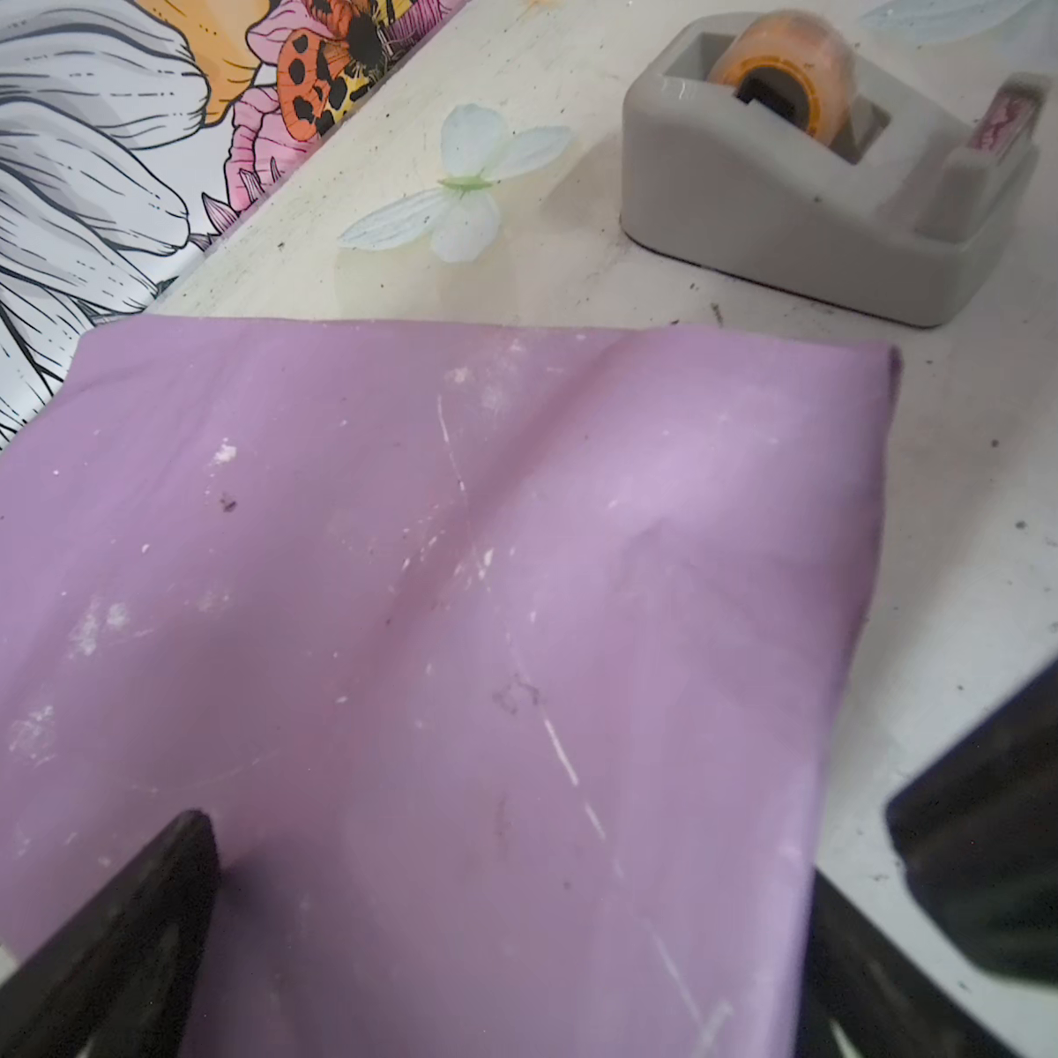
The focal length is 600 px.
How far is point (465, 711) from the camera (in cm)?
8.8
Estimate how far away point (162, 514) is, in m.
0.136
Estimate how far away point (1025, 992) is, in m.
0.114
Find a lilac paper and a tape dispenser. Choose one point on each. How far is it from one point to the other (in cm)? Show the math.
Lilac paper: at (430, 597), depth ≈ 10.0 cm
Tape dispenser: at (806, 178), depth ≈ 17.6 cm
Gap in the image plane ≈ 14.9 cm
Depth gap = 17.6 - 10.0 = 7.6 cm
Total distance = sqrt(gap in the image plane^2 + depth gap^2) = sqrt(14.9^2 + 7.6^2) = 16.7 cm
